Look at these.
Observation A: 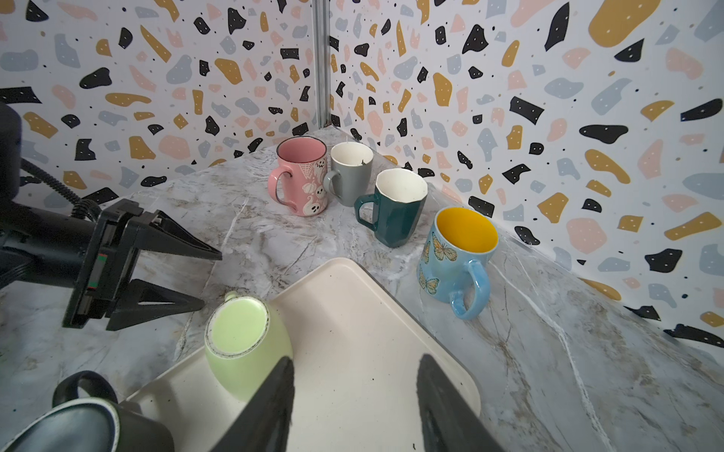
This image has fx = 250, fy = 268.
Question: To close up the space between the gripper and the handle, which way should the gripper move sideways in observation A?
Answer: right

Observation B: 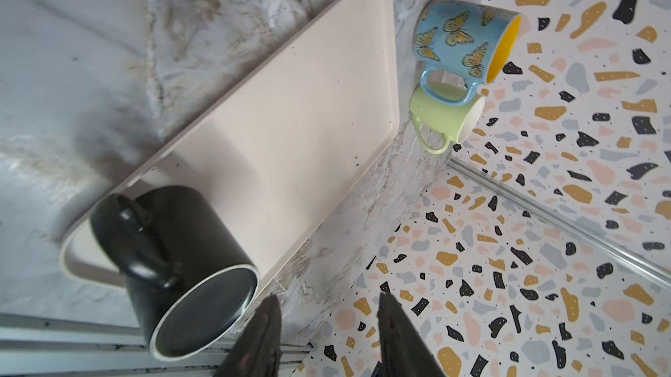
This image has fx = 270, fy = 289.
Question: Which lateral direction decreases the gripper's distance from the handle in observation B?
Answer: left

